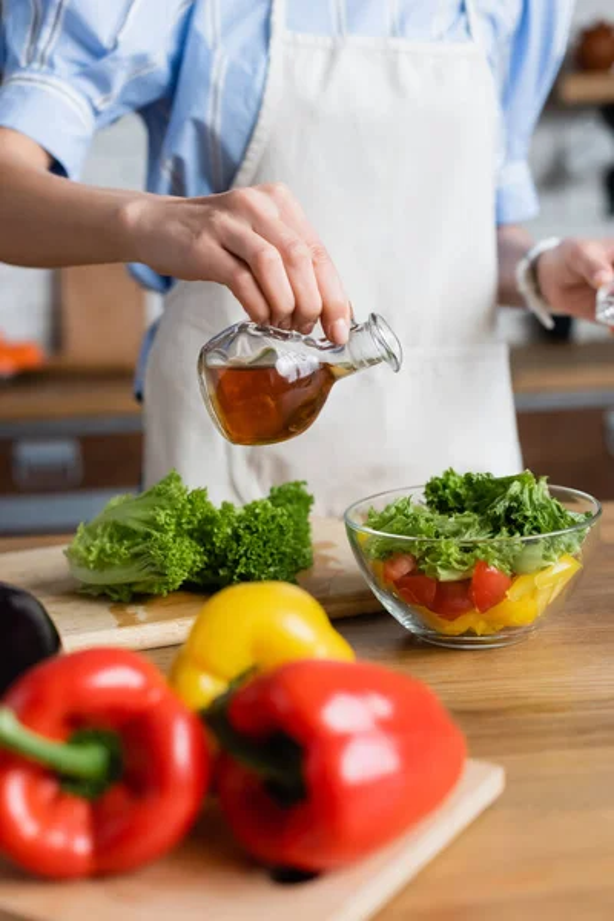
If I'm looking through this camera, how far away is the green vegetable leaf seen at [189, 542]? (Unit: cm) Answer: 124.0 centimetres
what is distance of the glass bowl rim seen at [470, 539] to the camera
(Unit: cm) Answer: 112.6 centimetres
Along whichever side is longest, how long is the glass bowl rim seen at [470, 539]? (Unit: cm) Answer: 15.8 centimetres
Could you tell me how long the green vegetable leaf seen at [189, 542] is in the real world? (Unit: cm) Answer: 16.1 centimetres
